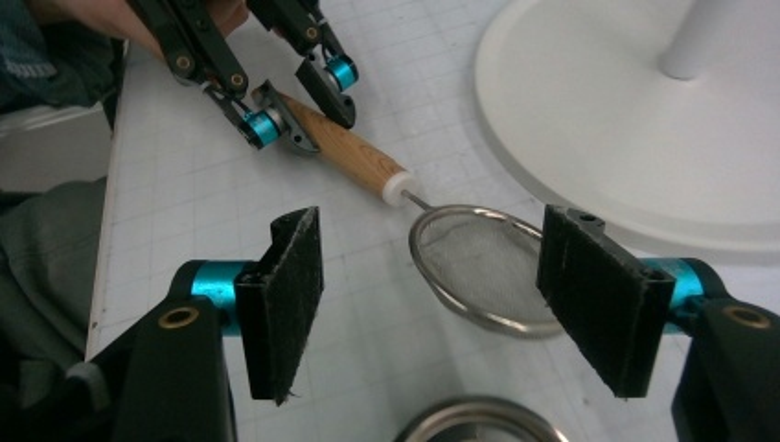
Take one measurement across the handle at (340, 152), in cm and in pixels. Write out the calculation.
Real span ≈ 1.6 cm
Opposite edges: (333, 164), (352, 135)
Span in pixels = √((352 − 333)² + (164 − 135)²) = 35 px
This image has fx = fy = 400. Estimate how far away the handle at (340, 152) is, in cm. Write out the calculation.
Depth = focal length × real span ÷ span in pixels = 400 × 1.6 ÷ 35 = 18.3 cm
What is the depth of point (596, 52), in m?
0.217
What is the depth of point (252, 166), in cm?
22.2
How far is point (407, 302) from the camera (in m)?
0.171
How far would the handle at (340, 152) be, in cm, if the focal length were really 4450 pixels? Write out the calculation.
Depth = focal length × real span ÷ span in pixels = 4450 × 1.6 ÷ 35 = 203.4 cm
